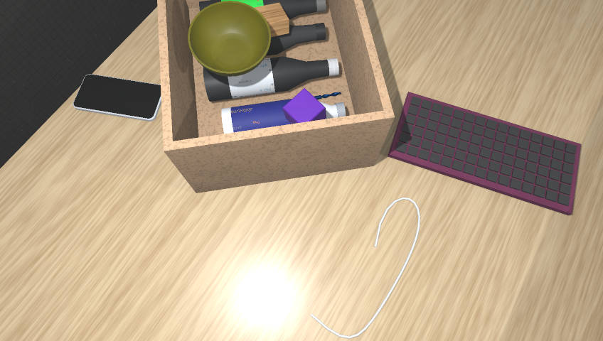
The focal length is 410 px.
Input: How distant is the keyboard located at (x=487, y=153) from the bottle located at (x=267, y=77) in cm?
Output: 38.8 cm
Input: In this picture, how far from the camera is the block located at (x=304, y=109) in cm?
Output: 60.5 cm
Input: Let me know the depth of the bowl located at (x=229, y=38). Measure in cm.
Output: 65.6 cm
